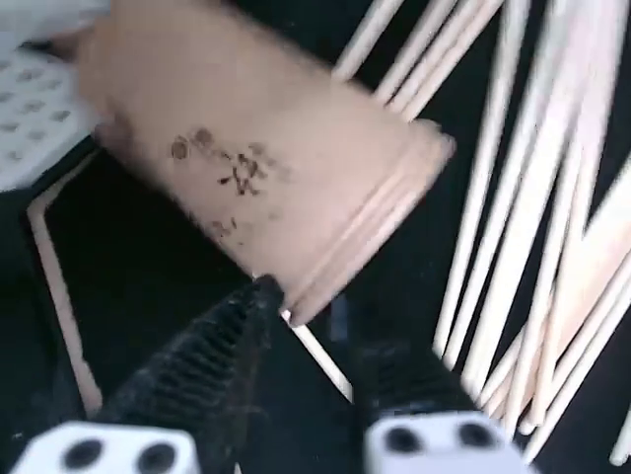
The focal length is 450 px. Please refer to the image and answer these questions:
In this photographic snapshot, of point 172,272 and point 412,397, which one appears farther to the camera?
point 172,272

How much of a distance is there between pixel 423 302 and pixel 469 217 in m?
0.042

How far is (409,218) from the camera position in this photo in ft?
0.619

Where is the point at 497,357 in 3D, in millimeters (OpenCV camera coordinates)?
(85, 57, 204)

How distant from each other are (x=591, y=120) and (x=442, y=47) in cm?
6.6

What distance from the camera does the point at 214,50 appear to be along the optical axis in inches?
5.54

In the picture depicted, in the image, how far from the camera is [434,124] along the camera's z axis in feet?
0.593

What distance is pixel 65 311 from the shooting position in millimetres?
187

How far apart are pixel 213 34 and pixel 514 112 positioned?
4.74 inches

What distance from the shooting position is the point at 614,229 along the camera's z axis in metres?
0.191

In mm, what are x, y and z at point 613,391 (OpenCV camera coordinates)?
(145, 77, 214)

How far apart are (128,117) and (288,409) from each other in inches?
5.47

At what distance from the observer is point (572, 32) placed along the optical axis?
0.176 metres

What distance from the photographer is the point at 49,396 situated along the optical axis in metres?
0.193

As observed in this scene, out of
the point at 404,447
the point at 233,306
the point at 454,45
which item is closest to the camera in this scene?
the point at 404,447

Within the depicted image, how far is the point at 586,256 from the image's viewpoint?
0.194 metres

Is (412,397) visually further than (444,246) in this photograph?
No

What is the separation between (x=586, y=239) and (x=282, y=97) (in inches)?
5.75

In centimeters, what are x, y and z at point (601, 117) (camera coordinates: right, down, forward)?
(11.9, -4.6, 18.3)

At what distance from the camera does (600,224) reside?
190 mm

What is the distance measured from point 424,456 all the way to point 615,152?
0.172m

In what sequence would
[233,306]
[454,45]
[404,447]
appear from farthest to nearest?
[454,45] → [233,306] → [404,447]

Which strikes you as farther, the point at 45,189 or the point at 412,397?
the point at 45,189
